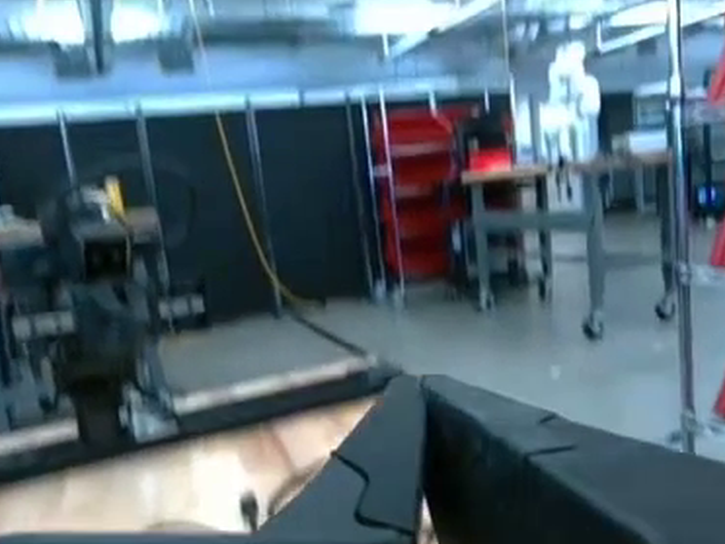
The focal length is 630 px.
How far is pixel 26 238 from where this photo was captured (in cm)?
220.5

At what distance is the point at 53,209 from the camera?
24.15 inches

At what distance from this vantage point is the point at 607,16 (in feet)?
16.02

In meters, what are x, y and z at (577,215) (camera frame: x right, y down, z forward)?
(1.201, -0.313, 3.545)

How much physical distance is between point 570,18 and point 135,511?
517.0 cm

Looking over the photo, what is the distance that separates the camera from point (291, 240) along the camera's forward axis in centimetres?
469.6

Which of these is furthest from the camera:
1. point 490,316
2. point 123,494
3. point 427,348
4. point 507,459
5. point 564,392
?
point 490,316

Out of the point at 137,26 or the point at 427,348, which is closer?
the point at 427,348

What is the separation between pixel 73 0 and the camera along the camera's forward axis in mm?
4317

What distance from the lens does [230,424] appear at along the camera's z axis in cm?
75.7

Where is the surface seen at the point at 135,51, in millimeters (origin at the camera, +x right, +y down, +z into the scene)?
(-1617, -1565, 4511)

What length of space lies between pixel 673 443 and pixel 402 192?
116.31 inches

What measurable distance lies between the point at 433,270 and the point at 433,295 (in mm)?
229

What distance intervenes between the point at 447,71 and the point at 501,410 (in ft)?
17.06

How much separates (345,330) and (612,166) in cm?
194.1

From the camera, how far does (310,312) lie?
4.73 meters

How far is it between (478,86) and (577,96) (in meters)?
1.73

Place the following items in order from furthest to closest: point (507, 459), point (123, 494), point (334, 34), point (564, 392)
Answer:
point (334, 34)
point (564, 392)
point (123, 494)
point (507, 459)

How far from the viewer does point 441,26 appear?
493.3cm

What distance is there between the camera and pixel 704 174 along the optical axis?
4.65 metres

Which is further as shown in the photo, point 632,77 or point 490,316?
point 632,77

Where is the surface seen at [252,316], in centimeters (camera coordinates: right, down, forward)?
(-81.0, 33.2, 463.0)

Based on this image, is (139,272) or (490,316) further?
(490,316)
